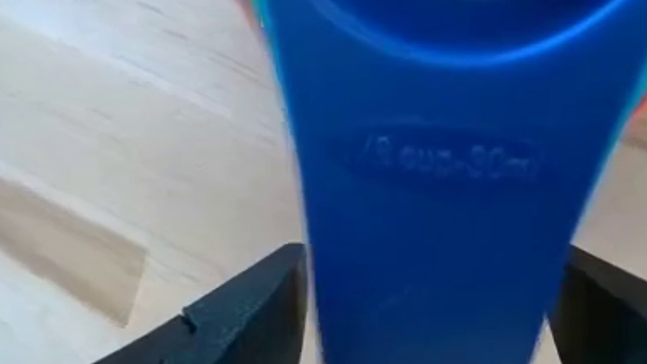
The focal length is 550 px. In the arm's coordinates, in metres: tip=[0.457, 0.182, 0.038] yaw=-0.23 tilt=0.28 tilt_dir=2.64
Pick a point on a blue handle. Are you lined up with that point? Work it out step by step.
Blue handle: pixel (431, 187)
Spot straight below the gripper: (435, 265)
Offset right in the image ≈ 0.003 m
Offset up in the image ≈ 0.025 m
Image right, in the arm's axes = (cos(yaw), sin(yaw)) = (cos(-0.23), sin(-0.23)) = (0.974, -0.228)
Image up, in the arm's axes = (-sin(yaw), cos(yaw)) = (0.228, 0.974)
Move = offset right · image right + offset up · image up = 0.003 · (0.974, -0.228) + 0.025 · (0.228, 0.974) = (0.009, 0.024) m
Target = tip + move = (0.457, 0.182) + (0.009, 0.024) = (0.466, 0.206) m
Length of the move = √(0.009² + 0.024²) = 0.026 m
Lined up (within 0.02 m)? 0.026 ≥ 0.02, so no
